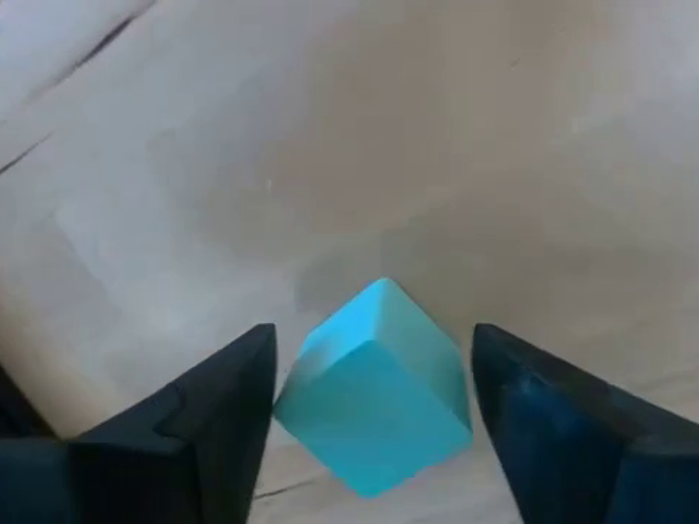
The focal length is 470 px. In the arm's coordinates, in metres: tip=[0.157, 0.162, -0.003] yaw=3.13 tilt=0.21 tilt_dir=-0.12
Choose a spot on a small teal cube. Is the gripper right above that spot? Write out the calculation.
Small teal cube: at (376, 386)
Spot straight below the gripper: (380, 348)
Gap right in the picture ≈ 0.001 m
Gap up in the picture ≈ 0.001 m
Picture right, in the arm's axes = (cos(yaw), sin(yaw)) = (cos(3.13), sin(3.13)) = (-1.000, 0.012)
Picture up, in the arm's axes = (-sin(yaw), cos(yaw)) = (-0.012, -1.000)
Move = gap right * picture right + gap up * picture up = 0.001 * (-1.000, 0.012) + 0.001 * (-0.012, -1.000) = (-0.001, -0.001) m
Target = tip + move = (0.157, 0.162) + (-0.001, -0.001) = (0.156, 0.161) m
Length of the move = sqrt((-0.001)^2 + (-0.001)^2) = 0.001 m
Lined up (within 0.02 m)? 0.001 < 0.02, so yes
